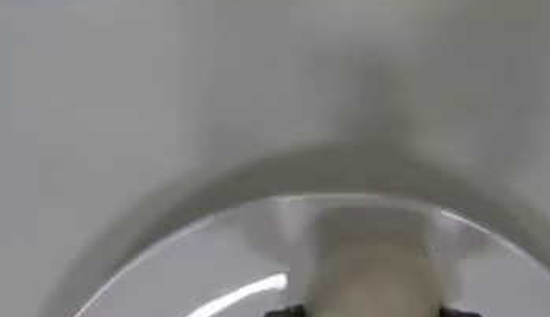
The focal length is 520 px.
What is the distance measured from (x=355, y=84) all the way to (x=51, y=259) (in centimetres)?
17.4

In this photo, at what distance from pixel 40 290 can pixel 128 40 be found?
130 millimetres

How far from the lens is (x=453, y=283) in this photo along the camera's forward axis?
0.800ft

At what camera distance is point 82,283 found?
26.3cm

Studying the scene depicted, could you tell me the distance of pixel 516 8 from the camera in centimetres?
26.9

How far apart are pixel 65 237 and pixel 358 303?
0.482ft

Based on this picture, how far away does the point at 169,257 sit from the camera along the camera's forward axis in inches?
9.38

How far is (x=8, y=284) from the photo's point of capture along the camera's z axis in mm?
264

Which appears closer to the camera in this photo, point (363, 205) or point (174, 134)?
point (363, 205)

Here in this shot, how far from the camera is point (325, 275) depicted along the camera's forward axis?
0.776 feet

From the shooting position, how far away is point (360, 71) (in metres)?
0.268

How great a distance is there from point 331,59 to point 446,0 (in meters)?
0.069

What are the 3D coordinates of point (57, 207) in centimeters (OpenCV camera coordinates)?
(-10.5, 2.5, 26.7)

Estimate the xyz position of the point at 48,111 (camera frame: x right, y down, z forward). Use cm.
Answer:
(-10.9, -2.2, 27.1)

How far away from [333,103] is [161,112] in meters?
0.086

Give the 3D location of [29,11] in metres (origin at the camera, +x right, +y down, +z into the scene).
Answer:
(-0.118, -0.071, 0.275)

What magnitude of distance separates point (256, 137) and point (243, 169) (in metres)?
0.017

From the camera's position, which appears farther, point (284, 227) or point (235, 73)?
point (235, 73)

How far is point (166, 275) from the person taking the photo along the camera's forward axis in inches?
9.45

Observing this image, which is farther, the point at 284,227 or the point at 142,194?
the point at 142,194

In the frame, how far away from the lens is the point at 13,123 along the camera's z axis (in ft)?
0.889
